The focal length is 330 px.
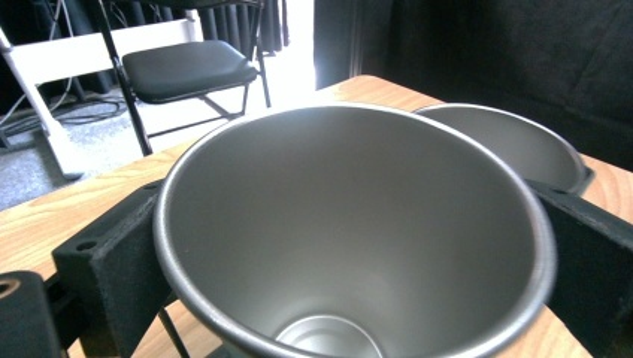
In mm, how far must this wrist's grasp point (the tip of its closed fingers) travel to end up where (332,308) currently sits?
44

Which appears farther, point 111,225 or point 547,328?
point 547,328

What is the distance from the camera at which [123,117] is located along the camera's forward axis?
5.344ft

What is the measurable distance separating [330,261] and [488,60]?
1327mm

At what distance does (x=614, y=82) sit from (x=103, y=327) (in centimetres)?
127.7

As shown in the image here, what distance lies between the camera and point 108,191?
0.306m

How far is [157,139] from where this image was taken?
4.553 feet

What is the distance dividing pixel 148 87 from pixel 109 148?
0.703 meters

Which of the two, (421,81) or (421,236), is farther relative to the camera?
(421,81)

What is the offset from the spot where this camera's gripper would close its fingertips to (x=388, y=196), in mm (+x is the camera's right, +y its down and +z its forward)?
(14, -2, -6)

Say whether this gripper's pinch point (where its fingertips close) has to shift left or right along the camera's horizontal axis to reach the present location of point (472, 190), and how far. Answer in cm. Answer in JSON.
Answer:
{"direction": "right", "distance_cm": 3.3}

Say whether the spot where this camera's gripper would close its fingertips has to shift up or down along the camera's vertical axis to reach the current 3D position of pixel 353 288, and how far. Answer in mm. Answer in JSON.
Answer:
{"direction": "down", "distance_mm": 33}

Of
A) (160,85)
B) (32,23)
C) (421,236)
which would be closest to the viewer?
(421,236)

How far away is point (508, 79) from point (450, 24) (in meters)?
0.319

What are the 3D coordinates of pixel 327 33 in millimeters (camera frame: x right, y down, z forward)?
(46, -605, 1340)

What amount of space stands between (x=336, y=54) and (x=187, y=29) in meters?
0.786

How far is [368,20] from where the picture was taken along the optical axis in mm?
1316

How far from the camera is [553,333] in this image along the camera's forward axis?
0.212 metres

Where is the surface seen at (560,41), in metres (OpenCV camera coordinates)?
(0.750, -0.426, 0.989)

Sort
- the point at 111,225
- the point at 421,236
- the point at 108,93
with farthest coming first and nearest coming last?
1. the point at 108,93
2. the point at 421,236
3. the point at 111,225

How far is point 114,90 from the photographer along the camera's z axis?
180.5cm

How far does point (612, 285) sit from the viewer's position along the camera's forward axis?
6.3cm

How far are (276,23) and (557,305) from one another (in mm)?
2418

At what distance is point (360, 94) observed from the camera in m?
0.491

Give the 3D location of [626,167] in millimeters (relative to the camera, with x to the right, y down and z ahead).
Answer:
(927, -35, 965)

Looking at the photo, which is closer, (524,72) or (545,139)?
(545,139)

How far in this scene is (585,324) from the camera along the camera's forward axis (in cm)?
6.9
